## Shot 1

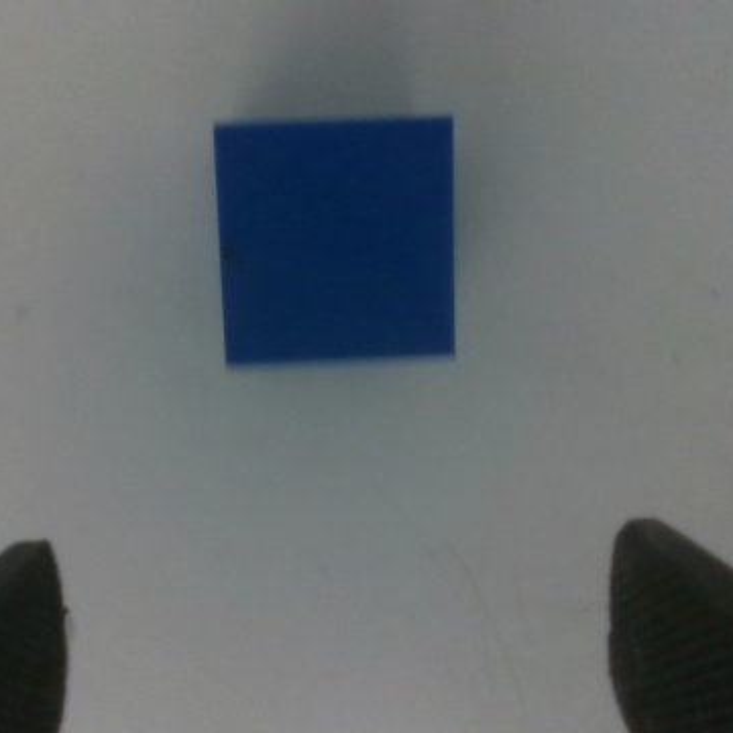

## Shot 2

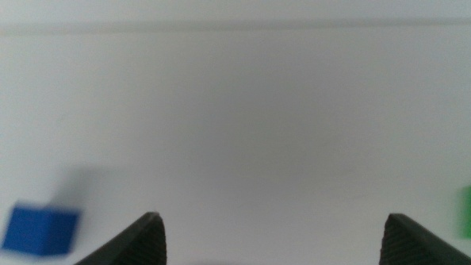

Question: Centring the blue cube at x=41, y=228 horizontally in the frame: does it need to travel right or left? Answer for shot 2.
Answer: right

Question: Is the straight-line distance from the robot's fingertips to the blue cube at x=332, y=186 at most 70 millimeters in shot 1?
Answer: no

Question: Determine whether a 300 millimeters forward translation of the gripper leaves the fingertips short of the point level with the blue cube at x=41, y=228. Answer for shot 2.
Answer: no

